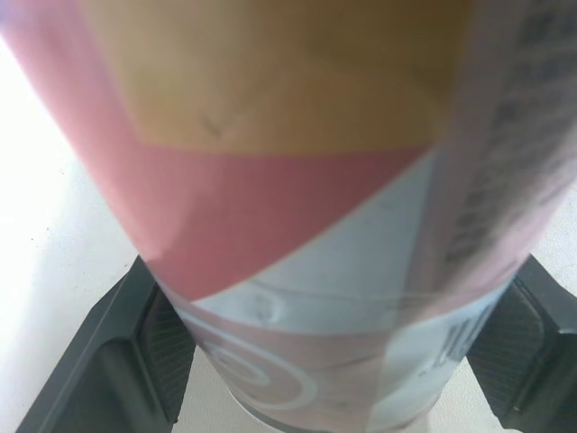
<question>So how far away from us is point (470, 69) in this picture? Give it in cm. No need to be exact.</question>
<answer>Approximately 4 centimetres.</answer>
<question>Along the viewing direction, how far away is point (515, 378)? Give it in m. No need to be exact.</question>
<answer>Its depth is about 0.06 metres.</answer>
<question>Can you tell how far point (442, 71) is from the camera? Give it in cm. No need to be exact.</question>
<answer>Estimated at 4 centimetres.</answer>
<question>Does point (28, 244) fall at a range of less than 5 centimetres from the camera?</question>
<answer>No.</answer>
